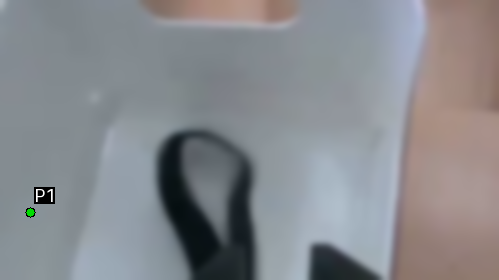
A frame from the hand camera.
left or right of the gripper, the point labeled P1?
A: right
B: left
B
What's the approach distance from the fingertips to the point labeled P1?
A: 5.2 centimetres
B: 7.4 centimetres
B
